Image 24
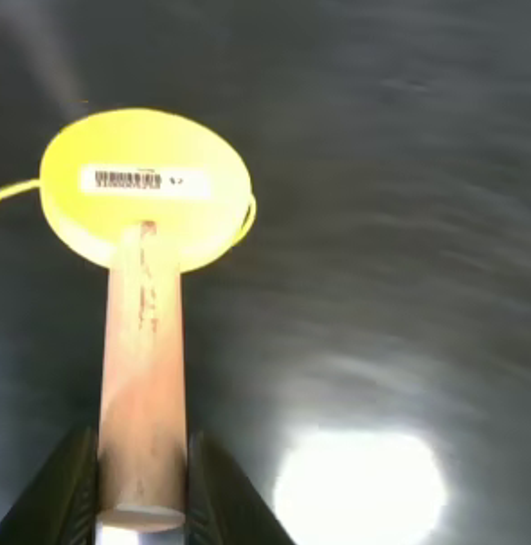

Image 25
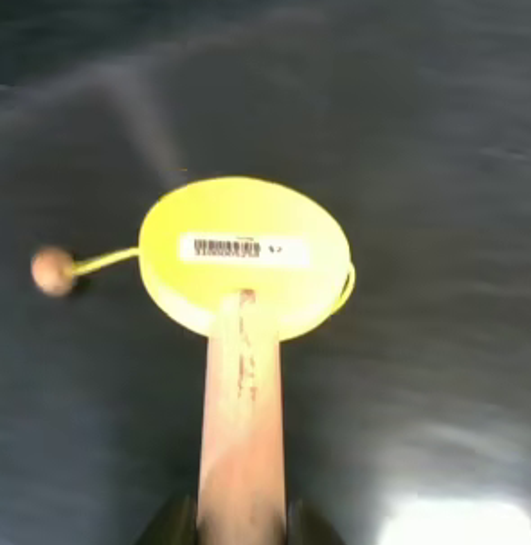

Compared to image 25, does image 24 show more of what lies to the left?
no
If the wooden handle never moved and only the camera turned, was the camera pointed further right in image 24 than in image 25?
yes
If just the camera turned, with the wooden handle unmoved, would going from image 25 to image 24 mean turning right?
yes
